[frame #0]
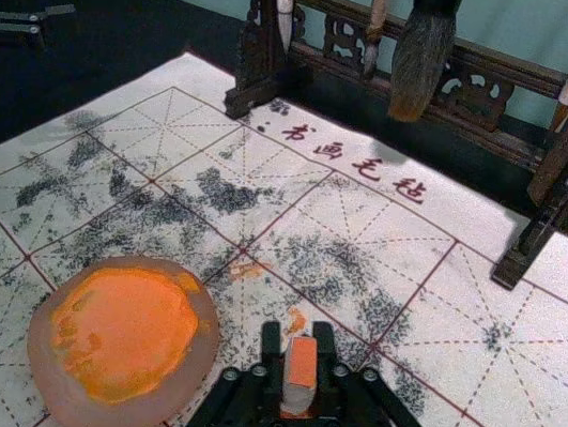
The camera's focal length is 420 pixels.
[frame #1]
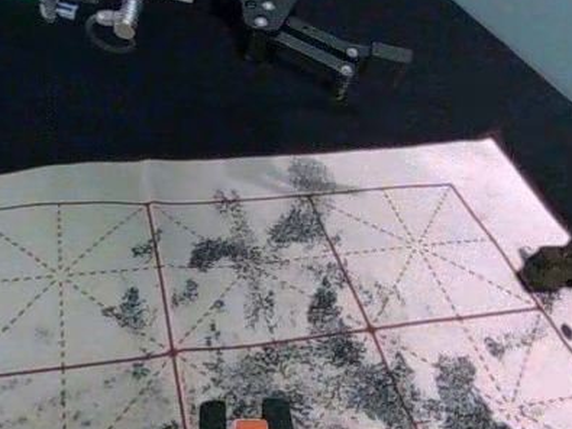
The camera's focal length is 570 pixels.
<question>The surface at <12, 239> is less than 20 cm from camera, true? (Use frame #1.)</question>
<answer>no</answer>
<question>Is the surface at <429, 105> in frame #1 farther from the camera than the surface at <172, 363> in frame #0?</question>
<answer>yes</answer>
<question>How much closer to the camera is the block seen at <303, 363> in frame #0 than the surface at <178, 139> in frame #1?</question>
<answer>22.2 cm</answer>
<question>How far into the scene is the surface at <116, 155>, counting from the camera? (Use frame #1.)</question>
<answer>~34.6 cm</answer>
